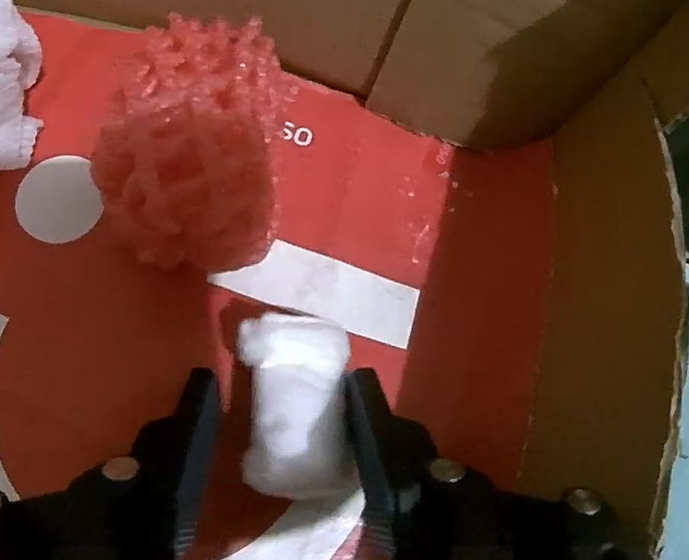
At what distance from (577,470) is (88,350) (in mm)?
132

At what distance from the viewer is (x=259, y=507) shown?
0.119m

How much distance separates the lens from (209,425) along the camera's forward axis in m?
0.100

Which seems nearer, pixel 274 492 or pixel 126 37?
pixel 274 492

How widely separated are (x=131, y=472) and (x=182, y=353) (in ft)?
0.181

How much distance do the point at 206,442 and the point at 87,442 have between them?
45 millimetres

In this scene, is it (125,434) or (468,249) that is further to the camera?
(468,249)

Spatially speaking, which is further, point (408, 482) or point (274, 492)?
point (274, 492)

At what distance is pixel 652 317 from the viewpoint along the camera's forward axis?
87 millimetres

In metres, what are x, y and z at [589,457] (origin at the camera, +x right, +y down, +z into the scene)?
(0.056, 0.040, 0.090)

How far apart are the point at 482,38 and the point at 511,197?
0.185ft

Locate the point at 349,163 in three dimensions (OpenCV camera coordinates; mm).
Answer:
(2, -41, 161)

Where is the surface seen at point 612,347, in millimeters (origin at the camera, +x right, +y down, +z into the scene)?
(64, 16, 97)

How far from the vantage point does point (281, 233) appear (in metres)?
0.147

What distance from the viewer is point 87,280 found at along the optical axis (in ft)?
0.409

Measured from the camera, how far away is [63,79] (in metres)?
0.141

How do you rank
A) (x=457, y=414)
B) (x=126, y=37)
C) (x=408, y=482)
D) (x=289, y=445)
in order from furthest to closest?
(x=126, y=37) > (x=457, y=414) > (x=289, y=445) > (x=408, y=482)

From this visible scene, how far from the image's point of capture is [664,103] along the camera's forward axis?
3.90 inches

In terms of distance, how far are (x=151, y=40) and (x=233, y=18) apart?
0.045 m

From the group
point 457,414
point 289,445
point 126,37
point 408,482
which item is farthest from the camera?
point 126,37

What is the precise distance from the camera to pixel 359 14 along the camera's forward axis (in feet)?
0.431

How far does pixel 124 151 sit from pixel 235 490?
0.306 ft

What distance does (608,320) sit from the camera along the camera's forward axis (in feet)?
0.335
